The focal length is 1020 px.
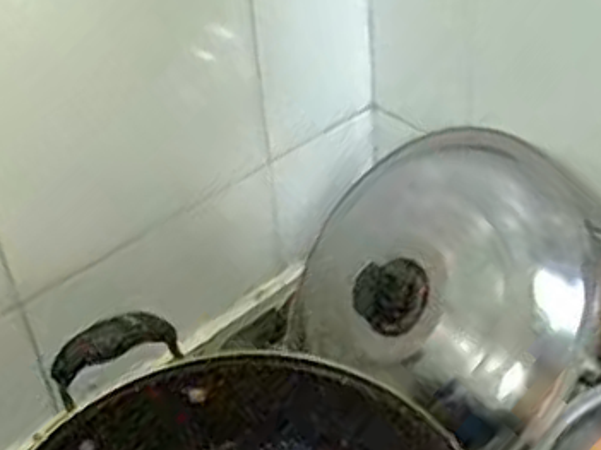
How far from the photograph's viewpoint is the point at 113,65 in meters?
0.743

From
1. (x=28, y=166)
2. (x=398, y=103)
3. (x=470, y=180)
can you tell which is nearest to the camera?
(x=28, y=166)

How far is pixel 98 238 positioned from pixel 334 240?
0.690 feet

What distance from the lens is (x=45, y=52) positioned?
696 millimetres

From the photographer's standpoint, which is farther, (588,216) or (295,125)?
(295,125)

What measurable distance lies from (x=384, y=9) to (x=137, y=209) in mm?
263

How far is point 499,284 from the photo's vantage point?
2.575 feet

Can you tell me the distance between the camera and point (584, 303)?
76.3cm

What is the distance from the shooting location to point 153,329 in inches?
28.90

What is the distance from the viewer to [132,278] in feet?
2.719

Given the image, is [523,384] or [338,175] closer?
[523,384]

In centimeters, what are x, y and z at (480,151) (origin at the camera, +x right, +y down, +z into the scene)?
(14.2, -5.8, 81.1)

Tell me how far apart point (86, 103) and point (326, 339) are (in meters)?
0.289

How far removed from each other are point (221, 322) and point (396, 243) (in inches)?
7.62

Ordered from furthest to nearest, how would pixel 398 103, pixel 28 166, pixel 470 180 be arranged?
pixel 398 103
pixel 470 180
pixel 28 166

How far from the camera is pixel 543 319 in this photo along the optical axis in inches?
30.61

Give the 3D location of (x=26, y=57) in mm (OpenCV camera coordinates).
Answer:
(-188, -115, 689)

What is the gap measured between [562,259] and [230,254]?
0.288 m

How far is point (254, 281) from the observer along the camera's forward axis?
3.048 ft

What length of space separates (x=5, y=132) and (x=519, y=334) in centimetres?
41.0

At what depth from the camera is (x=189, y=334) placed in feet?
2.910

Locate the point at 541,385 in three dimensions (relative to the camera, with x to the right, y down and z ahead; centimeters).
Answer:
(18.3, 12.2, 77.9)

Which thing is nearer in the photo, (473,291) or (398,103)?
(473,291)
